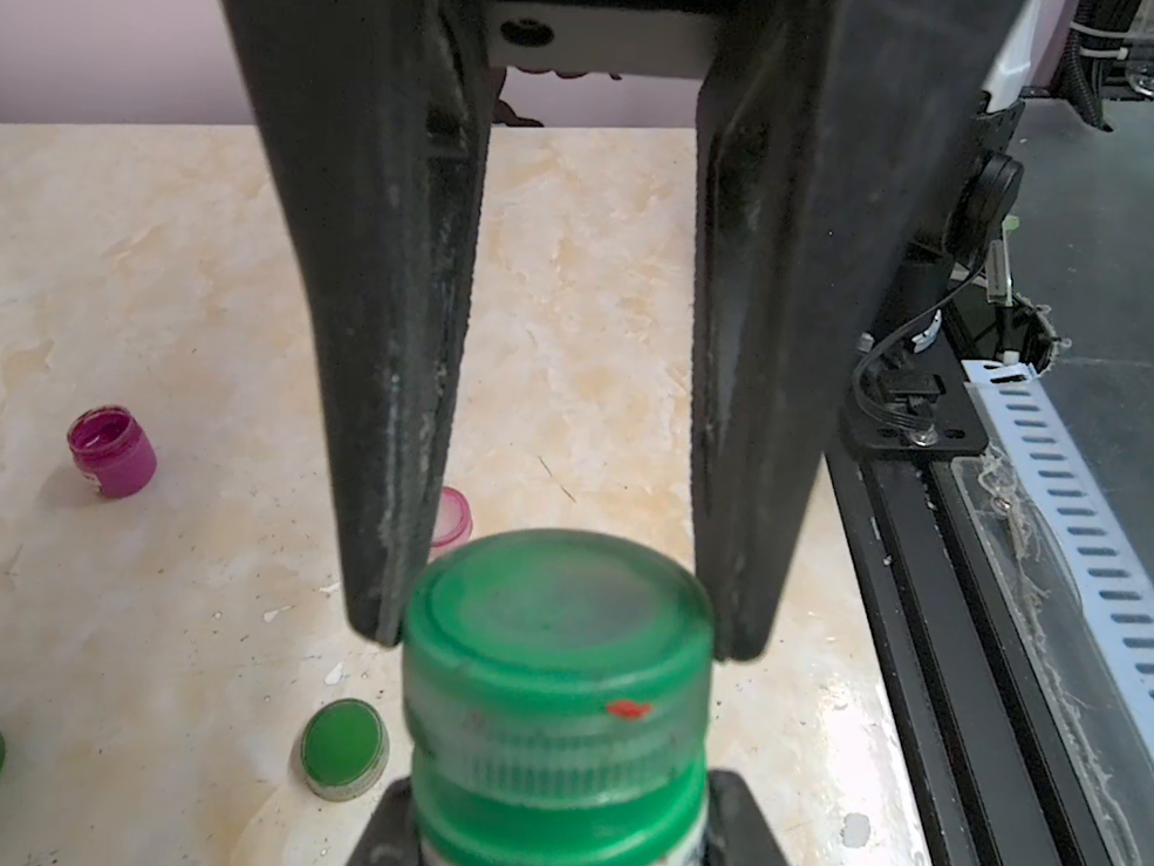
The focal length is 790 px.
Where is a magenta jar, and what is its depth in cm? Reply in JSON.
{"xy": [109, 441], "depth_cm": 39.8}
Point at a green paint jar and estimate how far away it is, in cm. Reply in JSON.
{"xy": [561, 626], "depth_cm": 8.1}
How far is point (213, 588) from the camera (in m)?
0.37
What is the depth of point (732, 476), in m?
0.08
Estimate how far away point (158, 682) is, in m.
0.33
